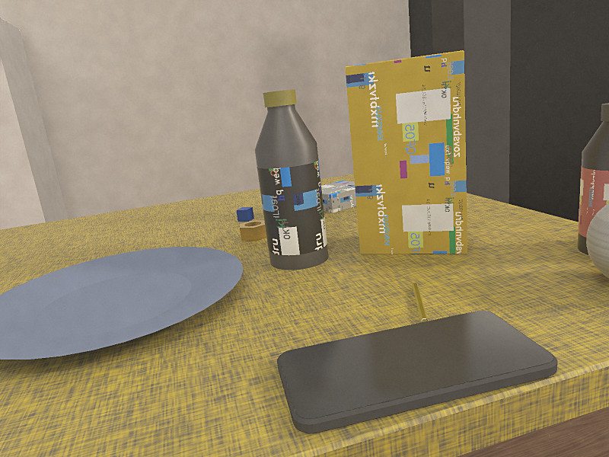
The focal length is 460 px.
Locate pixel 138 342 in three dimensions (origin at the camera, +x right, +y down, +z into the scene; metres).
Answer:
(-0.119, 0.082, 0.330)

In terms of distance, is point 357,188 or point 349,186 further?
point 349,186

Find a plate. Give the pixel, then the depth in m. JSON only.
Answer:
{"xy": [112, 300], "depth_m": 0.403}

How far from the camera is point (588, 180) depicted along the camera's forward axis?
1.244 ft

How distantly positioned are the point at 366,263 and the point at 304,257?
58mm

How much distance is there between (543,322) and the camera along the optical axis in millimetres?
295

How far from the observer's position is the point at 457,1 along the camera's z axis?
67.46 inches

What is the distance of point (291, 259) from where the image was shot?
43.5cm

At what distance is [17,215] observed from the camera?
7.393 ft

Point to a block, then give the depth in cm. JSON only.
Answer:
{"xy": [245, 214], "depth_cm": 64.1}

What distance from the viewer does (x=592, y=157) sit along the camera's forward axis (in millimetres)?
372

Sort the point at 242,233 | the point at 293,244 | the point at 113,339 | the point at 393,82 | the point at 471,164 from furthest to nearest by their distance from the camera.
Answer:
1. the point at 471,164
2. the point at 242,233
3. the point at 293,244
4. the point at 393,82
5. the point at 113,339

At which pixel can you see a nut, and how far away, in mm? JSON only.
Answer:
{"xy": [253, 231], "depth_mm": 542}

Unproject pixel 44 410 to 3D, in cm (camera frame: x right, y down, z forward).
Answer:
(-14.9, 10.4, 26.2)

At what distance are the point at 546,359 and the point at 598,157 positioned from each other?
8.18 inches

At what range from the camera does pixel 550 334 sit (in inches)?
11.02

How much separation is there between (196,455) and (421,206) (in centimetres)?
29.4

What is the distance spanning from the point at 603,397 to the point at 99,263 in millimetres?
451

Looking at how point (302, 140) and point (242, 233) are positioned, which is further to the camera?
point (242, 233)

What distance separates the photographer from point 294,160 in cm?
41.0

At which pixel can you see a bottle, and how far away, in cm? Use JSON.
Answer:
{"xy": [290, 186], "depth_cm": 41.5}
